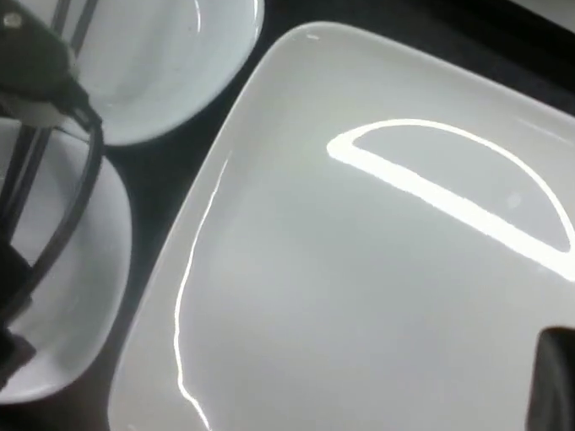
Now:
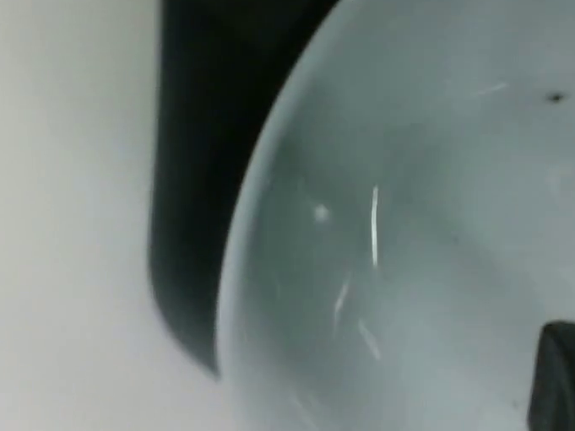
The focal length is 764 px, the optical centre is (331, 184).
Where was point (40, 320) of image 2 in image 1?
out of view
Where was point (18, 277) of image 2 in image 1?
out of view
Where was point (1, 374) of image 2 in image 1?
out of view
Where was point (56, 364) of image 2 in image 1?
out of view
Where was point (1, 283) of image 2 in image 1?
out of view
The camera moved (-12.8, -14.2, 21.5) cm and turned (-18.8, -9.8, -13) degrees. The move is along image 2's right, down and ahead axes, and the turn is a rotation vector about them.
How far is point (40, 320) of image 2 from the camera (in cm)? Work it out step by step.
In image 1: out of view, so can't triangulate
Depth by eye ≈ 18.4 cm
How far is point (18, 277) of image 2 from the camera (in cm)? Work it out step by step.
In image 1: out of view, so can't triangulate
Depth by eye ≈ 18.2 cm
